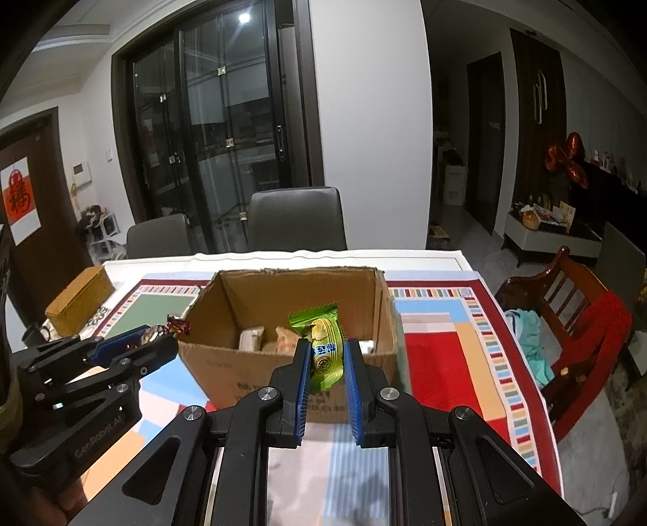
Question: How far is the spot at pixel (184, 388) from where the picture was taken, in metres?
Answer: 0.335 metres

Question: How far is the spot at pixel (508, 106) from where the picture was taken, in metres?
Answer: 1.478 metres

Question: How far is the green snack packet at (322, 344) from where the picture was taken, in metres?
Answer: 0.112 metres

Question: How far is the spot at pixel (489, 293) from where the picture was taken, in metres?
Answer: 0.471 metres

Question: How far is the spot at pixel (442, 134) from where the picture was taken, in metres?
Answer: 3.008 metres

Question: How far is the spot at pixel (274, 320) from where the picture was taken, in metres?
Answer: 0.378 metres

